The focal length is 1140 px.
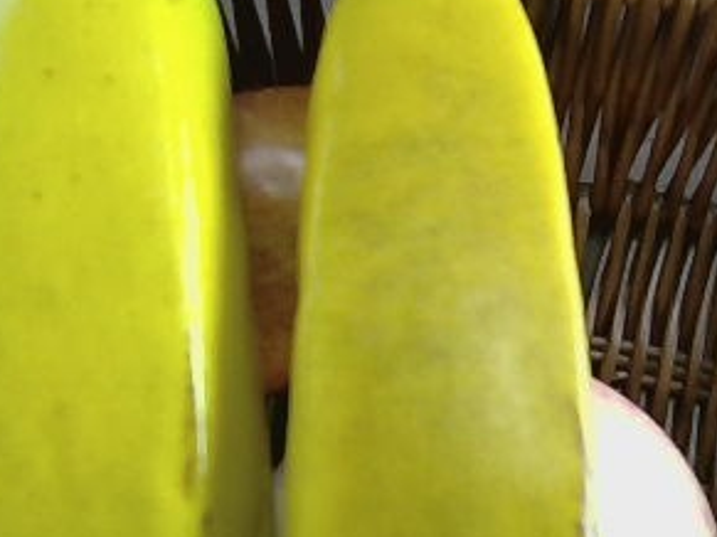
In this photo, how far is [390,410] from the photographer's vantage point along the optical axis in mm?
133

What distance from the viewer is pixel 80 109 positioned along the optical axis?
0.151 metres

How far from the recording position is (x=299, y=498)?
136mm

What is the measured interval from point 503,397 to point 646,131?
103 mm

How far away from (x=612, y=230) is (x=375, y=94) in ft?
0.296

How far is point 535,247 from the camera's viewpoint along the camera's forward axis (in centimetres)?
14.1

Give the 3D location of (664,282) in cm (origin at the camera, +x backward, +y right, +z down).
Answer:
(-22.7, 6.2, 0.3)

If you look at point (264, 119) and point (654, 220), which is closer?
point (264, 119)

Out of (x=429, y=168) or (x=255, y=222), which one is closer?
(x=429, y=168)

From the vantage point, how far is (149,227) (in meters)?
0.147

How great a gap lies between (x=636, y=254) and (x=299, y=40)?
7.9 centimetres

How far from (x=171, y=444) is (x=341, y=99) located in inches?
2.02

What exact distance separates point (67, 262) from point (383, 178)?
4.1 centimetres

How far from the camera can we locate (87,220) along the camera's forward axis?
0.147m

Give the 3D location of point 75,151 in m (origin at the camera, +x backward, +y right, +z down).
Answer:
(-0.150, -0.036, -0.015)

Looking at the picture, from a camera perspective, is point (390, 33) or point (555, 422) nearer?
point (555, 422)

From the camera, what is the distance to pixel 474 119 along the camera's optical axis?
0.491 feet

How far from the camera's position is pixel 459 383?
0.434 ft

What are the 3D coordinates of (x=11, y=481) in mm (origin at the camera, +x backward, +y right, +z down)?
(-143, -42, 26)

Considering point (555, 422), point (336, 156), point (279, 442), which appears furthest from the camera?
point (279, 442)

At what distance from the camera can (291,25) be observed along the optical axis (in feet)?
0.699

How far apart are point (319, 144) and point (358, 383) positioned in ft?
0.121

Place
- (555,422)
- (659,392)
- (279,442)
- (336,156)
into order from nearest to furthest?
(555,422), (336,156), (279,442), (659,392)
